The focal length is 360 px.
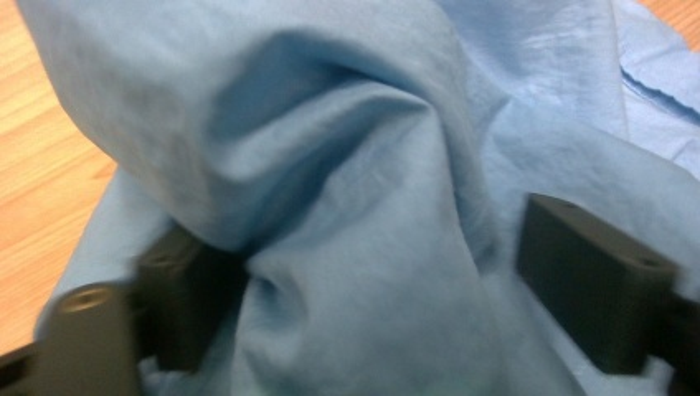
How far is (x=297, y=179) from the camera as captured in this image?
74 mm

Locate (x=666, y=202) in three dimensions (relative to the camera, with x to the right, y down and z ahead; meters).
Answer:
(0.084, 0.001, 0.095)

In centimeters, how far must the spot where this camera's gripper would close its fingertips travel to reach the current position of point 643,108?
10.7

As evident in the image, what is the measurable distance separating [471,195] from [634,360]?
44mm

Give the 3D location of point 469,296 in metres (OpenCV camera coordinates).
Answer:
(0.023, 0.019, 0.069)

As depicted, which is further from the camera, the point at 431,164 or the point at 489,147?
the point at 489,147

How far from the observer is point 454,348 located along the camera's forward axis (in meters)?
0.067

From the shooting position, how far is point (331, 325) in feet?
0.207

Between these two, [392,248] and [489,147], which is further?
[489,147]

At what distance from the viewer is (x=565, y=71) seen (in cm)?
12.5

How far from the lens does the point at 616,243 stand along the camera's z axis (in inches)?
2.77

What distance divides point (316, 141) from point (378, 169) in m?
0.014

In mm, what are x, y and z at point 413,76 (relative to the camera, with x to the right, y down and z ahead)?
(13, -25, 73)

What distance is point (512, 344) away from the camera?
0.280ft

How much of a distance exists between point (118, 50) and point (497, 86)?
0.115m

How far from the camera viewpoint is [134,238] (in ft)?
0.260

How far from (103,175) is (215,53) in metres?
0.112

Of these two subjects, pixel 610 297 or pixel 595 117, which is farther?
pixel 595 117

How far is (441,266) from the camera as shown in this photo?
2.64 inches

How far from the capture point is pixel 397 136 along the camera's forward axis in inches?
2.85

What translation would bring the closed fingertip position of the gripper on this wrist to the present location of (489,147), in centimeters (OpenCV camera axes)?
(3.5, -2.4, 0.1)

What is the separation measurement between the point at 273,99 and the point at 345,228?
0.028m

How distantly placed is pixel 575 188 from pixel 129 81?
4.36 inches

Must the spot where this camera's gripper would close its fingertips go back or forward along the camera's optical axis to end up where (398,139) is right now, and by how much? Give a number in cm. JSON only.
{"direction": "back", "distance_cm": 4.1}

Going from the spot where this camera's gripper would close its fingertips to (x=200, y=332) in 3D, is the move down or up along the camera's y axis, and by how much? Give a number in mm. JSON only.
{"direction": "down", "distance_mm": 19}
